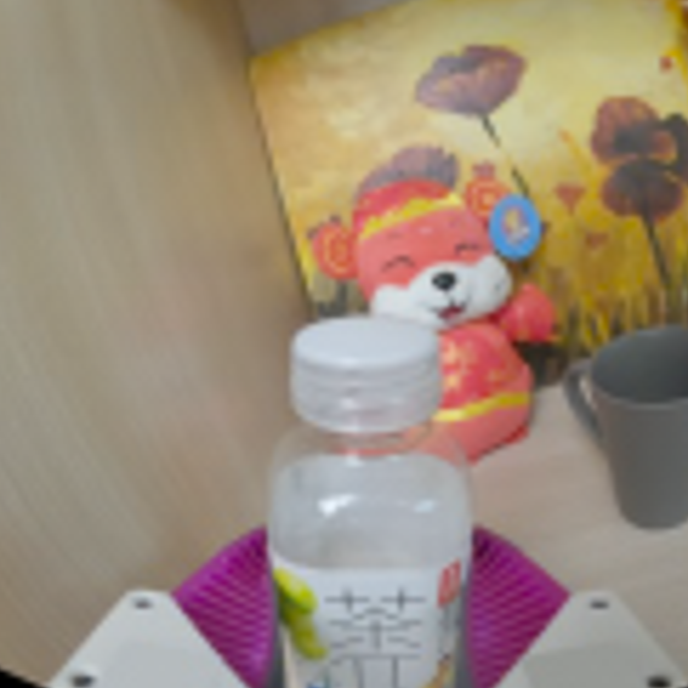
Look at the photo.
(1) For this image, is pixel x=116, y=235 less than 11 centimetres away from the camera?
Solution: No.
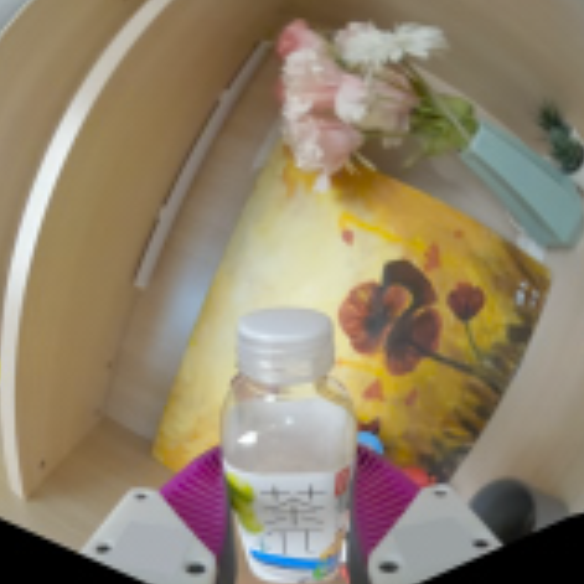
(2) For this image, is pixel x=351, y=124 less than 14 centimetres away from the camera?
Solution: No.
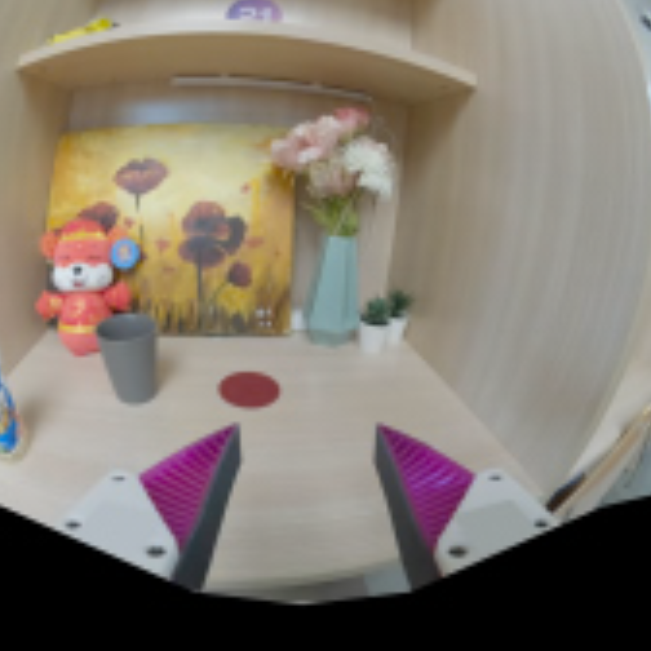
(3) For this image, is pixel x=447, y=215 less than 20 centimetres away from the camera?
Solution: No.
